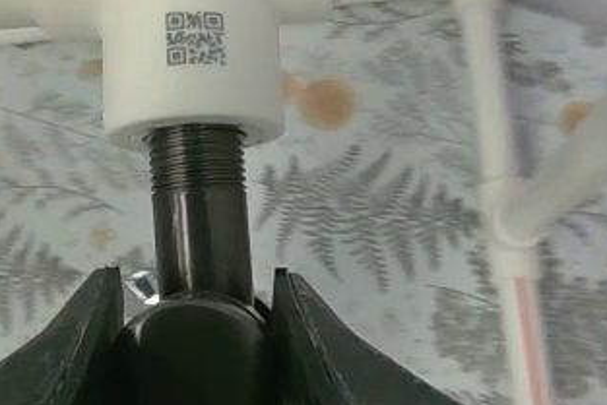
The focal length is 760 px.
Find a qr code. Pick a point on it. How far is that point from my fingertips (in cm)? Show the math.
Where the fingertips would meet: pixel (199, 290), depth: about 14.9 cm
Qr code: pixel (194, 31), depth: about 14.4 cm
Ahead = object depth - fingertip depth = 14.4 - 14.9 = -0.5 cm
Right of the fingertips: about -0.1 cm
Down from the fingertips: about -5.0 cm
Distance = sqrt(ahead^2 + right^2 + down^2) = sqrt((-0.5)^2 + (-0.1)^2 + (-5.0)^2) = 5.0 cm
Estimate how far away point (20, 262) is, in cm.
55.8
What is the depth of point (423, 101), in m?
0.542
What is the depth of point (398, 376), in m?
0.093
